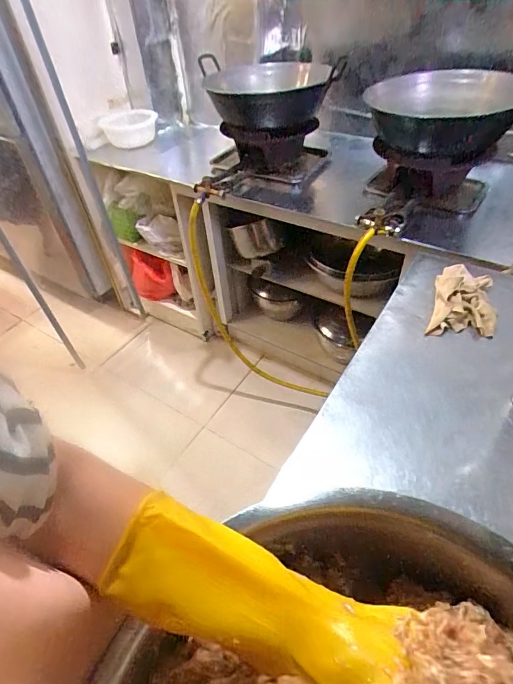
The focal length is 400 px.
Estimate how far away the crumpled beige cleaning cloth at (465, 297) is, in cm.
75.2
